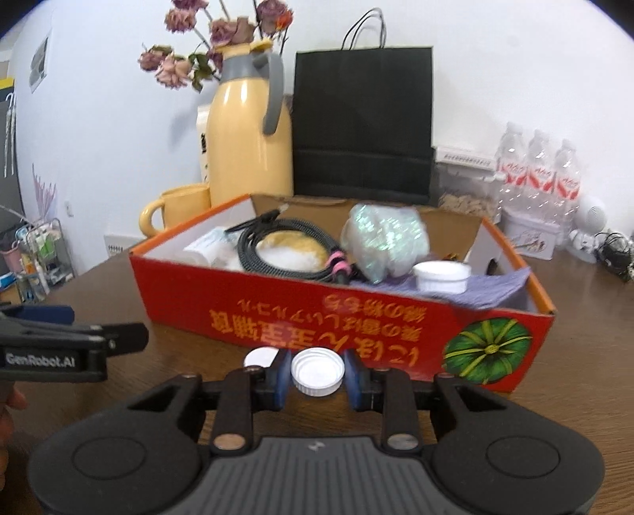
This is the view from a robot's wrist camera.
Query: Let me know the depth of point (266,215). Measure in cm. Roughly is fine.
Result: about 25 cm
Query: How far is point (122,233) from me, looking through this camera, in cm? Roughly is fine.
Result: about 98 cm
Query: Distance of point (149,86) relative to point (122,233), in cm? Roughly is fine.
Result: about 59 cm
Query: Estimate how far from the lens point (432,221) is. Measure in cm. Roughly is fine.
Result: about 35 cm
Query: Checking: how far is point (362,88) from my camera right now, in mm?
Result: about 412 mm
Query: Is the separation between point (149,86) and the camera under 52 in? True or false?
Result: true
